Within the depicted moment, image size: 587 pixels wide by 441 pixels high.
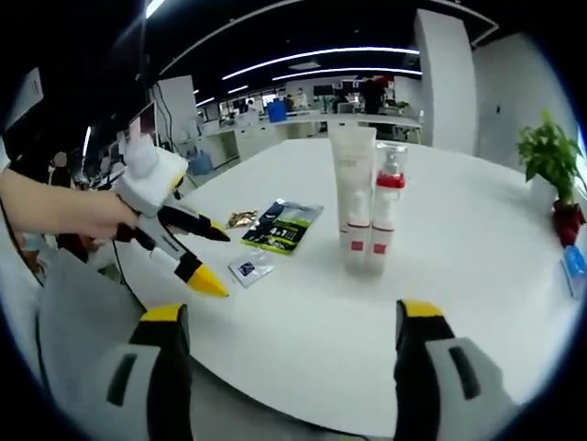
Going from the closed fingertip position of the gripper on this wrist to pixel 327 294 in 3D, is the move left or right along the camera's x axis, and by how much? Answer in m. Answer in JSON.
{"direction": "right", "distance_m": 0.036}

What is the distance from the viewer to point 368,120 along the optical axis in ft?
6.582

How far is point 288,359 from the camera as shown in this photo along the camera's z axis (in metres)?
0.167

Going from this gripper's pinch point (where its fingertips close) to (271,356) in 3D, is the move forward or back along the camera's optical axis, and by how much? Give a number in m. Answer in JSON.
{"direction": "forward", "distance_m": 0.044}

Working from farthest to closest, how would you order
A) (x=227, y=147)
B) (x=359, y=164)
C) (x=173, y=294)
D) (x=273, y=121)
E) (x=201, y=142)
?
(x=227, y=147)
(x=201, y=142)
(x=273, y=121)
(x=173, y=294)
(x=359, y=164)

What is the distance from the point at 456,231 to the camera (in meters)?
0.278

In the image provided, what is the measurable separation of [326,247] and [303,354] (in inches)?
7.01

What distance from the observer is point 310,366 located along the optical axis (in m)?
0.158

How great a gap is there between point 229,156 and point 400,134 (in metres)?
3.455

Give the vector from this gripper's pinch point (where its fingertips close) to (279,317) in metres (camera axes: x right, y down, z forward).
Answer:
(-0.026, 0.066, 0.088)

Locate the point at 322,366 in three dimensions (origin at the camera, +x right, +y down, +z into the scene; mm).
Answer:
(32, 152, 156)

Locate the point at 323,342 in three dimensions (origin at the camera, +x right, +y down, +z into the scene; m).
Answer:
(0.035, 0.136, 0.180)

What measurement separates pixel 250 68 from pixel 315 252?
18.560 feet

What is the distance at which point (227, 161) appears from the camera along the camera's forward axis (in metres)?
3.790

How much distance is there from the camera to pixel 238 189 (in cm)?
57.7

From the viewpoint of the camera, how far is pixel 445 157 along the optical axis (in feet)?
2.164

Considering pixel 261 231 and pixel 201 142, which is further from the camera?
pixel 201 142

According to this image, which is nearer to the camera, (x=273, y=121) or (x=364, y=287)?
(x=364, y=287)

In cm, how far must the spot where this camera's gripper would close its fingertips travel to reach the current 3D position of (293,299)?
12.0

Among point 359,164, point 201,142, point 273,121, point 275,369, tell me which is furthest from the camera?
point 201,142

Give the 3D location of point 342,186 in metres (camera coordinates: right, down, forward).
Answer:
(0.069, -0.044, 0.251)

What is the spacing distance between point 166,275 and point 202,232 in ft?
0.437

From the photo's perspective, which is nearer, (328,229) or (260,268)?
(260,268)

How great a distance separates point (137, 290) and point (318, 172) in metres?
0.591

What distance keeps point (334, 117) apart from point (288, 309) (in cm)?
290.9

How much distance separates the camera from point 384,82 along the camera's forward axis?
3858mm

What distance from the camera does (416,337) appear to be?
6.2 cm
